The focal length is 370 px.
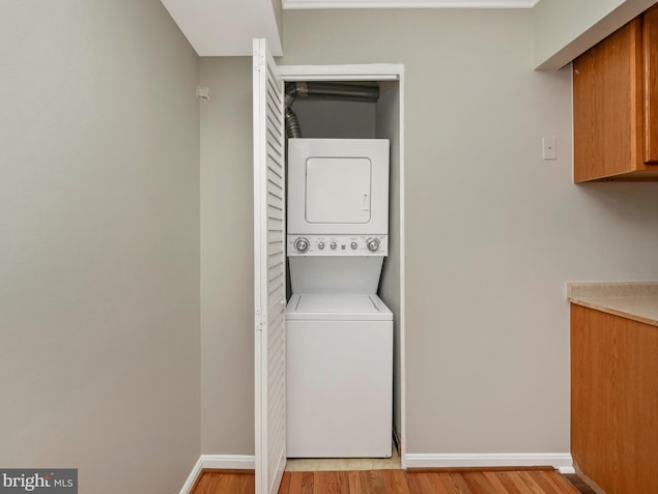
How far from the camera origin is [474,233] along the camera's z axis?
203cm

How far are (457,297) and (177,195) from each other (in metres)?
1.54

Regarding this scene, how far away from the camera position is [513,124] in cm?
202

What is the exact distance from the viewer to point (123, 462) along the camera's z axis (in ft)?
4.32

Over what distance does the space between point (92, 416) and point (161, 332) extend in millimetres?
481

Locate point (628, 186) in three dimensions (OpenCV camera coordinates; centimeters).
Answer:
(163, -33, 203)

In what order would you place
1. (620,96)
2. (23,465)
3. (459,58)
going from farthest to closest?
(459,58), (620,96), (23,465)

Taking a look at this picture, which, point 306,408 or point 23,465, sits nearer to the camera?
point 23,465

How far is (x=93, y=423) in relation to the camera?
115cm

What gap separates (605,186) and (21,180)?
252 cm

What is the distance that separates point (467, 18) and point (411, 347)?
71.1 inches

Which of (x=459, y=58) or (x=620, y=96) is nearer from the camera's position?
(x=620, y=96)

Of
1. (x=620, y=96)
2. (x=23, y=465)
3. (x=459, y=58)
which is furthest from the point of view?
(x=459, y=58)

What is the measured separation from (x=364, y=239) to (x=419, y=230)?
0.43m

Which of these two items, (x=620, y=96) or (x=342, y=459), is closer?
(x=620, y=96)

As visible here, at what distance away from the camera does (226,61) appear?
203 centimetres

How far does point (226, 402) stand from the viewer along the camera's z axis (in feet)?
6.86

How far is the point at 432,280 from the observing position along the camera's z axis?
6.69 feet

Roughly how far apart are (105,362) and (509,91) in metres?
2.24

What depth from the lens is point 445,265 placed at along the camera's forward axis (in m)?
2.04

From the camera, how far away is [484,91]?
2016mm

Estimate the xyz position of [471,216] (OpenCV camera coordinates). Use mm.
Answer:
(778, -164, 2032)

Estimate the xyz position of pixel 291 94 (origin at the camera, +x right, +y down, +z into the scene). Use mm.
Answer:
(-228, -929, 2274)
